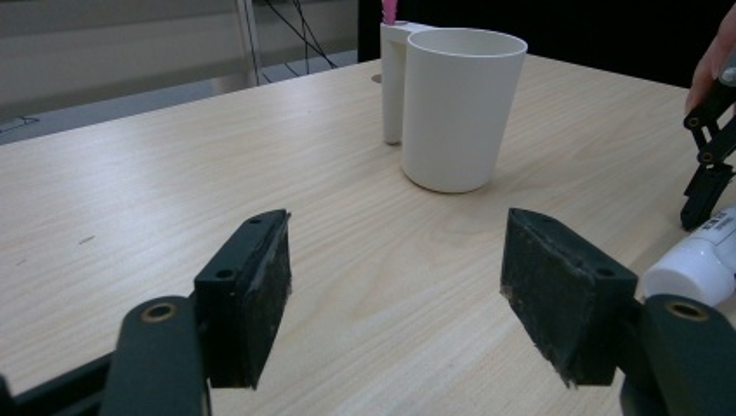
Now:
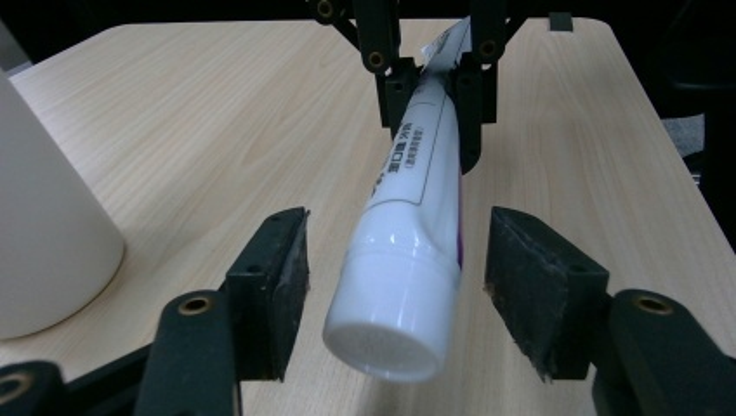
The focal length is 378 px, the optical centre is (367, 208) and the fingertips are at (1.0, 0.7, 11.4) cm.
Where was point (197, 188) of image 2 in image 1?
[537, 159]
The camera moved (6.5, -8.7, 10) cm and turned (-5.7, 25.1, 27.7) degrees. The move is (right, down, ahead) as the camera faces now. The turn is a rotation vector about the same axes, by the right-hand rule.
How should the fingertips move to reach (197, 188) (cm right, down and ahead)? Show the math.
Same point in image 1: (537, 159)
Lens distortion: small
Corrected for the turn = (537, 159) rotated by (5.7, -25.1, -27.7) degrees = (321, 94)
Disparity in x = 321 - 197 = 124 px
Pixels from centre = 321 - 367 = -46 px
Depth = (focal length * move right - pixels from centre * move ahead) / disparity = (378 * 6.5 - (-46) * 10) / 124 = (2457 - (-460)) / 124 = 2917 / 124 = 23.5 cm
Right of the camera = (x - centre x) * depth / focal length = (197 - 367) * 23.5 / 378 = -10.6 cm
Down from the camera = (y - centre y) * depth / focal length = (188 - 208) * 23.5 / 378 = -1.2 cm
Offset = (right, down, depth) - fingertips = (-10.6, -1.2, 23.5) - (1.0, 0.7, 11.4) = (-11.6, -1.9, 12.1) cm
Between the fingers? no
